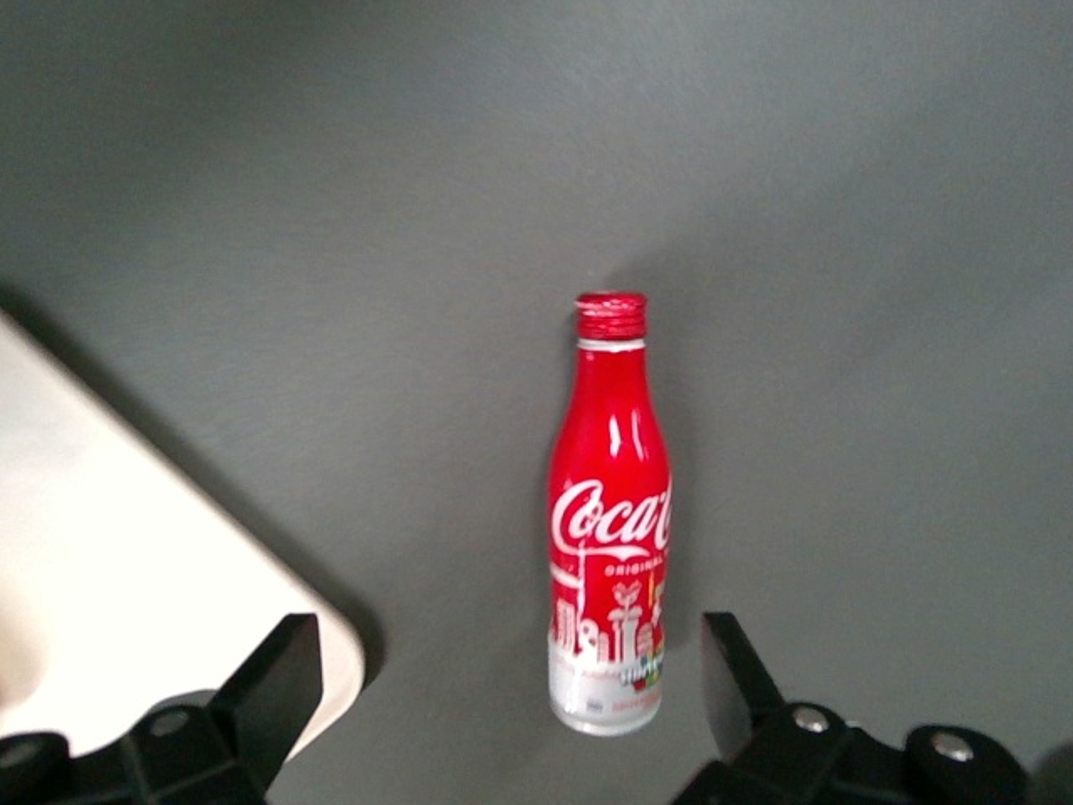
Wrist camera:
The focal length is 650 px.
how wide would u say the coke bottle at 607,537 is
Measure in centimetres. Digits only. 4.8
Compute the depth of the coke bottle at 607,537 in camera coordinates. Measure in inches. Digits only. 9.8
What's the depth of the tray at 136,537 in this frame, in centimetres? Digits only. 30.0
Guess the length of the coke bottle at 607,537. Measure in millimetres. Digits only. 186
